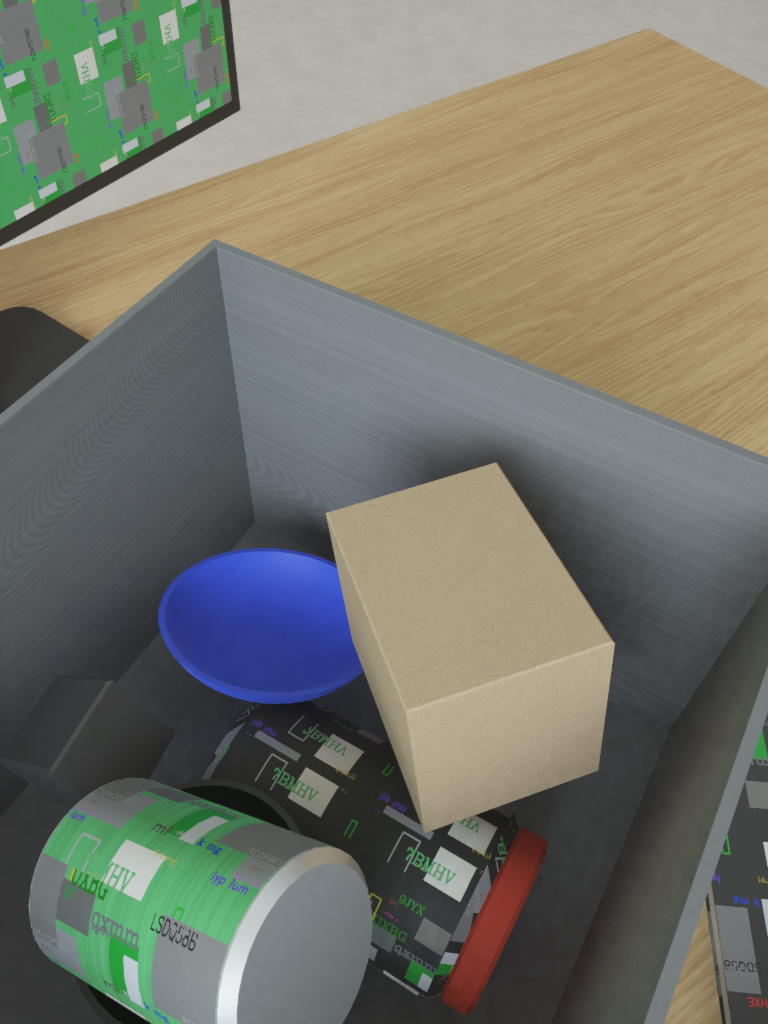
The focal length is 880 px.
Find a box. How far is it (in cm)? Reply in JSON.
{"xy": [472, 643], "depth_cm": 31.0}
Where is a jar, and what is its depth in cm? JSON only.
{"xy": [409, 872], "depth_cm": 37.1}
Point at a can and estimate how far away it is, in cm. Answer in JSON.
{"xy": [200, 910], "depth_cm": 27.9}
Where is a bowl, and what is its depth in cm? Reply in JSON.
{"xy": [261, 625], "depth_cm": 46.4}
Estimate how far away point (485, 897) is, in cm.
36.9
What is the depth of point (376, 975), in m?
0.425
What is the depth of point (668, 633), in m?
0.448
